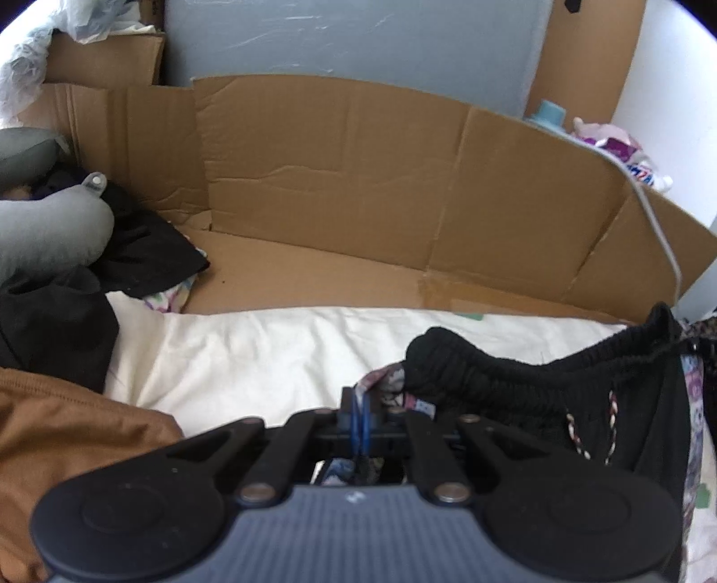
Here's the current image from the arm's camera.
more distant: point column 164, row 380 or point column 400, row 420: point column 164, row 380
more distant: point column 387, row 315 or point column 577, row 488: point column 387, row 315
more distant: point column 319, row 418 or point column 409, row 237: point column 409, row 237
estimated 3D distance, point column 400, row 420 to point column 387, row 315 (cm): 23.9
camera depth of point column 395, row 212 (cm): 37.0
